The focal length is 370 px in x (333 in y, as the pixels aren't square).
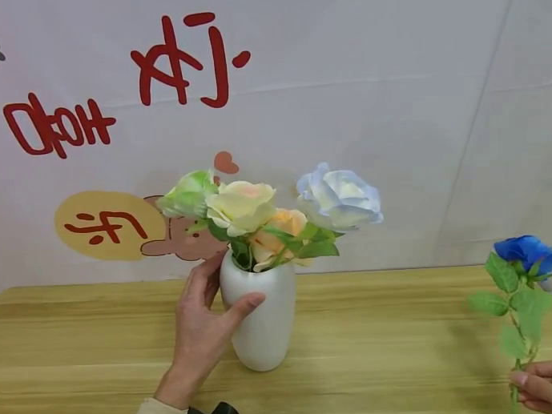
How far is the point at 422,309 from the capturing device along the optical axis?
66.7 cm

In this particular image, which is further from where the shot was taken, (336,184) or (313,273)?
(313,273)

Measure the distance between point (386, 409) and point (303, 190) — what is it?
0.387m

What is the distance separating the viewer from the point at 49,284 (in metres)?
0.658

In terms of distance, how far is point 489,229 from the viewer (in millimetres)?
708

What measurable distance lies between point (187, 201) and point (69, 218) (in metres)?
0.316

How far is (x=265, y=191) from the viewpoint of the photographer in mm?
390

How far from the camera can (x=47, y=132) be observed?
1.571ft

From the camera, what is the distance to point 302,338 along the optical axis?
0.608m

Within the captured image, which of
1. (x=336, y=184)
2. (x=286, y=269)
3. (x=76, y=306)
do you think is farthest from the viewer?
(x=76, y=306)

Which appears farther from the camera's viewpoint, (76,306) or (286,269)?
(76,306)

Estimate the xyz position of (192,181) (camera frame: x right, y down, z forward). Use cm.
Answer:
(-9.0, -3.1, 39.8)

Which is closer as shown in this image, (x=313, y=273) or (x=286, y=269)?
(x=286, y=269)

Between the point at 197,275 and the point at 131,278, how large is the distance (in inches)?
13.43

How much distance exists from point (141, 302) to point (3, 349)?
0.233 metres

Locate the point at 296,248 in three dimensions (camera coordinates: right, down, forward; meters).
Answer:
(0.022, 0.049, 0.400)

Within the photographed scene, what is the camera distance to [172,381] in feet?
1.235

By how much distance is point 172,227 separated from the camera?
634 millimetres

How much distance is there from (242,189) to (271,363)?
311mm

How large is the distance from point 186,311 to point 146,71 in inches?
12.72

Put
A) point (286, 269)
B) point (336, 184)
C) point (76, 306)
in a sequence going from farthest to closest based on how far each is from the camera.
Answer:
point (76, 306), point (286, 269), point (336, 184)

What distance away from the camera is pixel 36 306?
63.3 centimetres

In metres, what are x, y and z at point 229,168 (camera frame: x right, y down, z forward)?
(-0.069, -0.063, 0.558)
